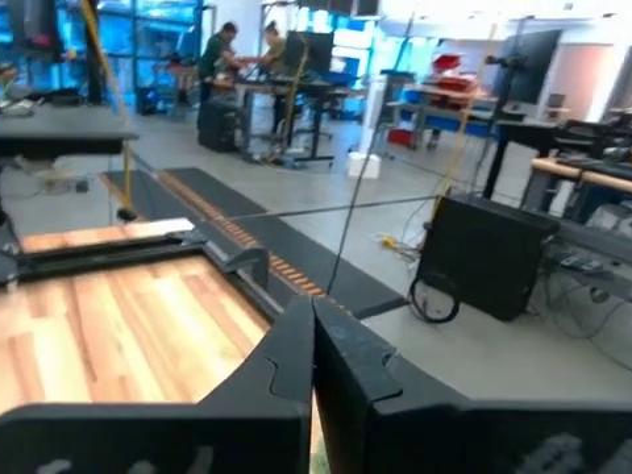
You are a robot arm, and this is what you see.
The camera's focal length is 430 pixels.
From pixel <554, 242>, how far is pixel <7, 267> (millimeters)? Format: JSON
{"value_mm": 2718}
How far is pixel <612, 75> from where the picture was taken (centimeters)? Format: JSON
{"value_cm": 411.5}
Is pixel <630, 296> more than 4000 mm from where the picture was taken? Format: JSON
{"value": false}
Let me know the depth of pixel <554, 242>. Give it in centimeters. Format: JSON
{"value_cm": 260.0}
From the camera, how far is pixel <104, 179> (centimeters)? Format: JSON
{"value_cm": 355.3}
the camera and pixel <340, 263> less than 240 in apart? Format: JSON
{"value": true}
